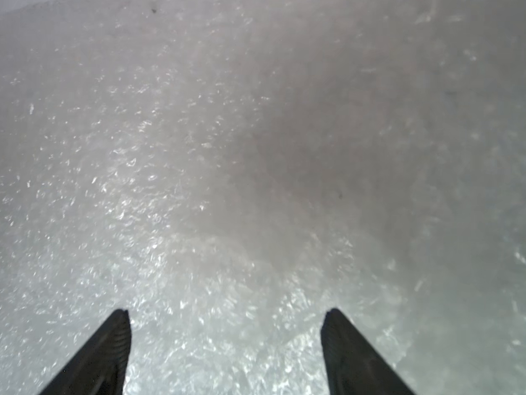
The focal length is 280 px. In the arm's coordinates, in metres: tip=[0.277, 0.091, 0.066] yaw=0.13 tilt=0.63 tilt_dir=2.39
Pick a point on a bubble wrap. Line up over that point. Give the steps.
Bubble wrap: pixel (260, 138)
Spot straight below the gripper: (271, 271)
Gap right in the picture ≈ -0.006 m
Gap up in the picture ≈ 0.062 m
Picture right, in the arm's axes = (cos(yaw), sin(yaw)) = (cos(0.13), sin(0.13)) = (0.992, 0.130)
Picture up, in the arm's axes = (-sin(yaw), cos(yaw)) = (-0.130, 0.992)
Move = gap right * picture right + gap up * picture up = -0.006 * (0.992, 0.130) + 0.062 * (-0.130, 0.992) = (-0.014, 0.061) m
New position = tip + move = (0.277, 0.091) + (-0.014, 0.061) = (0.263, 0.152) m
Length of the move = sqrt((-0.014)^2 + 0.061^2) = 0.063 m
Lined up already (within 0.02 m)? 0.063 >= 0.02, so no
